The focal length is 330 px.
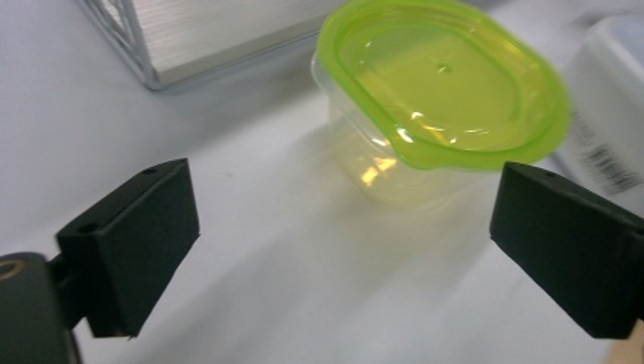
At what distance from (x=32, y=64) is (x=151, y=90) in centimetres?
6.2

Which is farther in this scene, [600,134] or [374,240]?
[600,134]

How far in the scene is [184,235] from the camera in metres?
0.089

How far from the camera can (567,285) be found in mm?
73

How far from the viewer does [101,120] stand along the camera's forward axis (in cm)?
16.3

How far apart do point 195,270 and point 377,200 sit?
0.295 feet

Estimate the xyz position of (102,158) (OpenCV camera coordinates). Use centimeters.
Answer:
(-10.3, -1.1, 15.3)

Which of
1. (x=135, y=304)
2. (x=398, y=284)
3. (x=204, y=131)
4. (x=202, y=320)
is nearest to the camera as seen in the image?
(x=135, y=304)

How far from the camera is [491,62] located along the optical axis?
0.510 ft

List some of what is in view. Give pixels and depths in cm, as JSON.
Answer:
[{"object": "white container", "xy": [608, 144], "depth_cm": 17.7}]

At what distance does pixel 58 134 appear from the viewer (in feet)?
0.511

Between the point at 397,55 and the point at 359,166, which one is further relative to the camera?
the point at 359,166

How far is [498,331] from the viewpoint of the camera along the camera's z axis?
0.464 feet

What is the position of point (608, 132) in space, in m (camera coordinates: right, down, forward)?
(0.154, -0.027, 0.175)

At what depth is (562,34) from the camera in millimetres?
300

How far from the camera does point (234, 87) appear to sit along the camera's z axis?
0.626 ft

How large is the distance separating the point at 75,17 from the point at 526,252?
0.857ft

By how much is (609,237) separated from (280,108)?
15.7 cm
